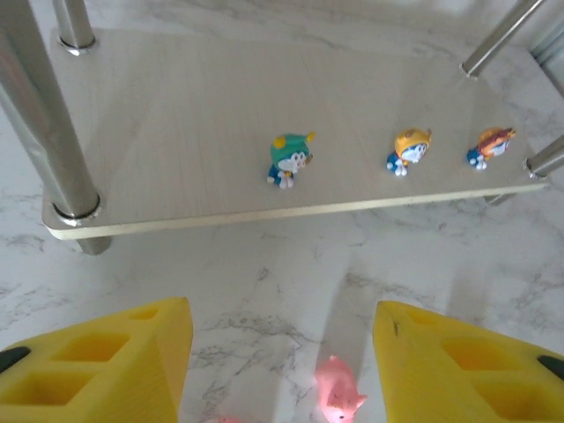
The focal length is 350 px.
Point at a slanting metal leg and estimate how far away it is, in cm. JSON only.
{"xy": [32, 100], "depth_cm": 14.0}
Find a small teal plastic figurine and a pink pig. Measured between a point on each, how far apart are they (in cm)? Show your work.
Small teal plastic figurine: at (291, 154), depth ≈ 24.8 cm
Pink pig: at (339, 398), depth ≈ 25.2 cm
Offset across the image ≈ 18.2 cm
Depth offset = 25.2 - 24.8 = 0.4 cm
Distance = sqrt(offset across the image^2 + depth offset^2) = sqrt(18.2^2 + 0.4^2) = 18.2 cm
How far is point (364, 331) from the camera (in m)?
0.310
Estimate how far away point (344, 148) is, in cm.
32.2
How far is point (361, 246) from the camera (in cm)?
35.3
